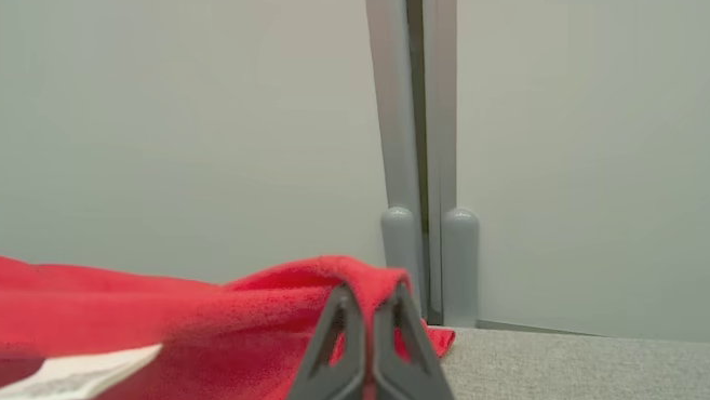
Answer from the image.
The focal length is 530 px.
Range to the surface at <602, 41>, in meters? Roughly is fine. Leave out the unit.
0.42

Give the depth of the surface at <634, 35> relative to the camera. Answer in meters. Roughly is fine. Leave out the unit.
0.41

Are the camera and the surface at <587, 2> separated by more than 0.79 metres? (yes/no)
no

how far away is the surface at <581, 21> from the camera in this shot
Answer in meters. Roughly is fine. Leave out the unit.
0.42

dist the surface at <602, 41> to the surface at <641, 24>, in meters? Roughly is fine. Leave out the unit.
0.03

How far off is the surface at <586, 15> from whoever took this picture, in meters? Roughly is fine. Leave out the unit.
0.41

